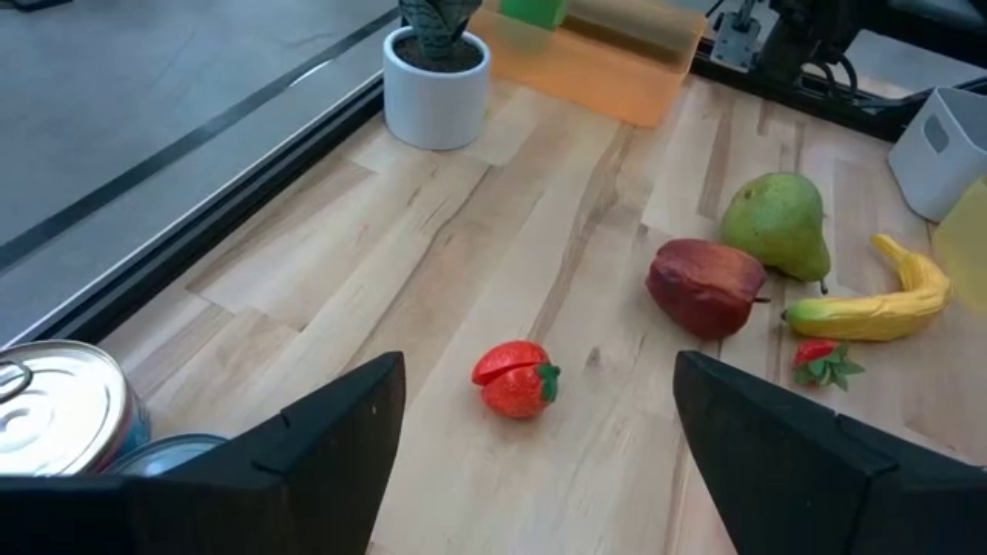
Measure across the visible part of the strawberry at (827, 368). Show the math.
Real size ≈ 3.0 cm
Endpoints: (826, 384), (831, 341)
Size in the image = √((831 − 826)² + (384 − 341)²) = 43 px
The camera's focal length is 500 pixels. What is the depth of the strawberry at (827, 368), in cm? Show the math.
Distance = focal length × real size / size in the image = 500 × 3.0 / 43 = 34.9 cm
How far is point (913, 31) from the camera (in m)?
0.794
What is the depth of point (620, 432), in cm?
31.1
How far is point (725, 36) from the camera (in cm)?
68.0
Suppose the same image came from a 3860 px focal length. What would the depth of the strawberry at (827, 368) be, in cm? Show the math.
Distance = focal length × real size / size in the image = 3860 × 3.0 / 43 = 269.3 cm
